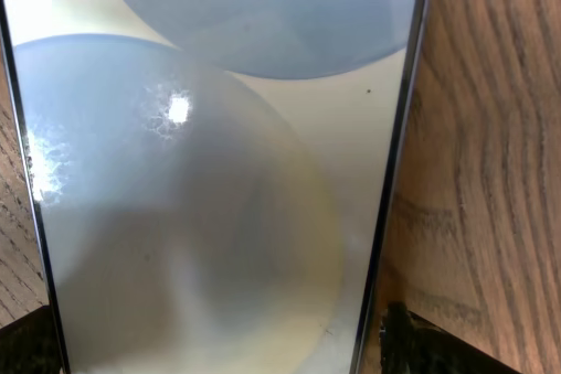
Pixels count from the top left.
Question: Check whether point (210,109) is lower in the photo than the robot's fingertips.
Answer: no

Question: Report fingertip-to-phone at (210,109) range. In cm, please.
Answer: 5.8 cm

